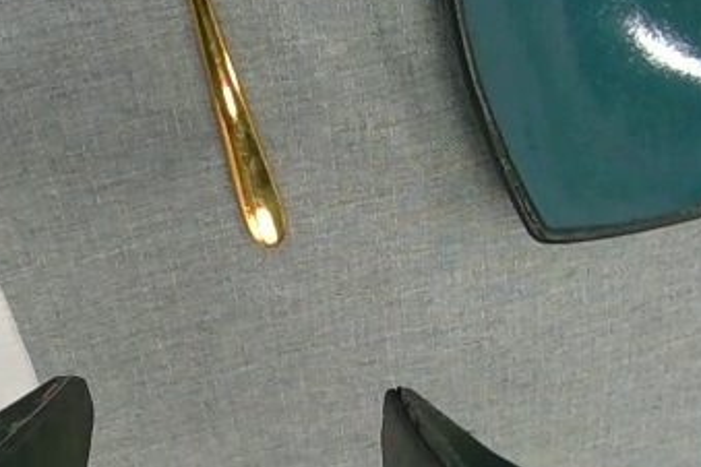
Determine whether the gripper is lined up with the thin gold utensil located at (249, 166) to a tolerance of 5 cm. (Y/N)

Y.

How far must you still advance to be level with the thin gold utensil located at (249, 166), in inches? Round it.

About 4 in.

